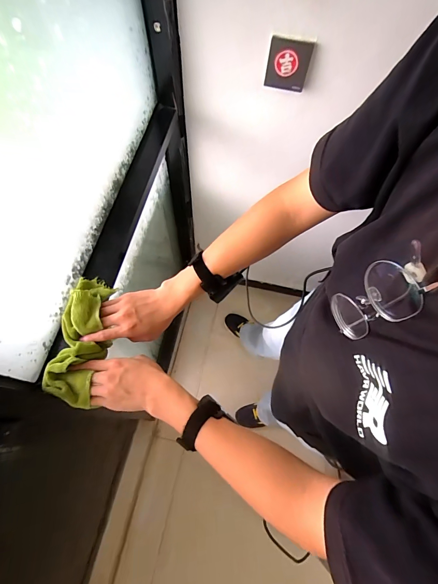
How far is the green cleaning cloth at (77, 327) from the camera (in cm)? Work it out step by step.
Edges: (99, 279), (64, 402)
Real size ≈ 20.5 cm
Size in pixels = √((99 - 64)² + (402 - 279)²) = 128 px
Focal length ≈ 310 px
Depth = focal length × real size / size in pixels = 310 × 20.5 / 128 = 49.6 cm
